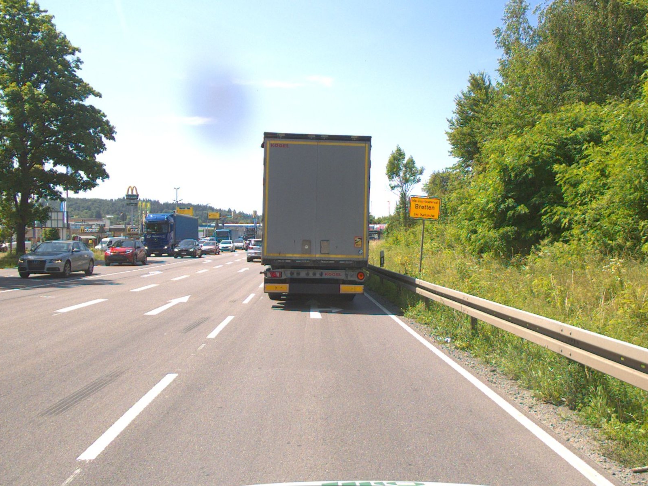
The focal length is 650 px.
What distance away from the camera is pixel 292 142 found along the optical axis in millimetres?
15225

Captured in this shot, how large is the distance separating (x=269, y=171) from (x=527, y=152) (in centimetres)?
905

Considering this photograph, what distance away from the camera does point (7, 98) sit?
137ft

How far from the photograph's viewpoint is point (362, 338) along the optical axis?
1096cm

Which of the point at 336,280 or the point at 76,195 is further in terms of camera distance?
the point at 76,195

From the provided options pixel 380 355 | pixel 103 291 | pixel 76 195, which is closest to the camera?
pixel 380 355

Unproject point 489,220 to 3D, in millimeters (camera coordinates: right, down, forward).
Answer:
(5470, -713, 21488)

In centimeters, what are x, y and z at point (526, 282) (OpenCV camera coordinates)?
(489, 91, 1570)

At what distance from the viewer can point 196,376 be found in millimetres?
7575

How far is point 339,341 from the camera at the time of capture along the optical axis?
34.5 feet

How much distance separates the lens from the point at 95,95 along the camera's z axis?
149ft

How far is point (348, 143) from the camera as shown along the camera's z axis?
1530 centimetres

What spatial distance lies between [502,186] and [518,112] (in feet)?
31.3

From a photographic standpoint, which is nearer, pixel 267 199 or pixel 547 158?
pixel 267 199

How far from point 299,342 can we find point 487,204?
1308 cm

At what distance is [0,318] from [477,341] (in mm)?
9013

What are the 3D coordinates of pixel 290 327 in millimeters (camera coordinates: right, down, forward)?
(-621, 1492, 12112)

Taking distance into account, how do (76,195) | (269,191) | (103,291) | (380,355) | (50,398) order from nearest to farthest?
(50,398) < (380,355) < (269,191) < (103,291) < (76,195)

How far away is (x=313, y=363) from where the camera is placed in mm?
8496

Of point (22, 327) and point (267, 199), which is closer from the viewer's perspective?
point (22, 327)

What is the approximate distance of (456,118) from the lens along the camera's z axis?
1973 inches

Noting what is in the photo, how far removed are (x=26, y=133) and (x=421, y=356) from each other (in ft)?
135

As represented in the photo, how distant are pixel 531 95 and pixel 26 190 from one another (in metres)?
33.7
